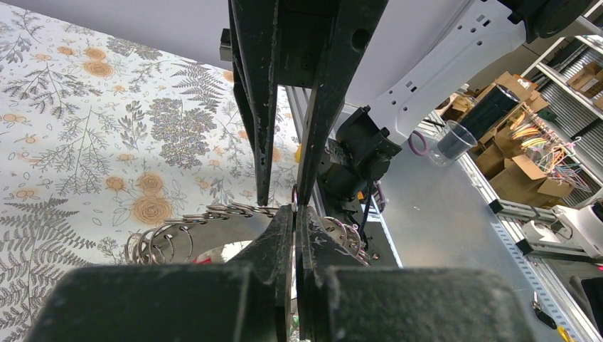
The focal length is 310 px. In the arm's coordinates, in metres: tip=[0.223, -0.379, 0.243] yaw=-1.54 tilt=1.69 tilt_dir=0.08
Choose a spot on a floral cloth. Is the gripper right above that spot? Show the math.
Floral cloth: pixel (126, 151)
Going straight down, the gripper lands: below the image
Gap right in the image: about -0.157 m
Gap up in the image: about 0.221 m
Image right, in the arm's axes = (cos(yaw), sin(yaw)) = (cos(-1.54), sin(-1.54)) = (0.031, -1.000)
Image up, in the arm's axes = (-sin(yaw), cos(yaw)) = (1.000, 0.031)
Move = gap right * image right + gap up * image up = -0.157 * (0.031, -1.000) + 0.221 * (1.000, 0.031) = (0.216, 0.164) m
Target = tip + move = (0.223, -0.379) + (0.216, 0.164) = (0.439, -0.215) m
Distance to move = sqrt(0.216^2 + 0.164^2) = 0.271 m
Lined up (within 0.02 m)? 0.271 >= 0.02, so no
